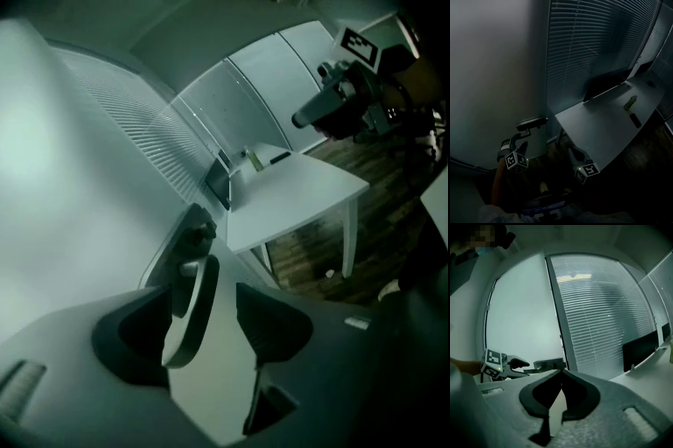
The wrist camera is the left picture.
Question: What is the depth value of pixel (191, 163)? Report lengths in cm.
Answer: 74.2 cm

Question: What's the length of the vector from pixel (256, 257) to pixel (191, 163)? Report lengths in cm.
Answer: 64.0 cm

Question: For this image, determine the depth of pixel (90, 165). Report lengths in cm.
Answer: 19.2 cm

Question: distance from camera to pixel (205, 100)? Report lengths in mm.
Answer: 1781 mm

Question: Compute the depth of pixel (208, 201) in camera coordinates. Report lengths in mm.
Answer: 691 mm

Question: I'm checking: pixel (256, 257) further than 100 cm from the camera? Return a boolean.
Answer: False

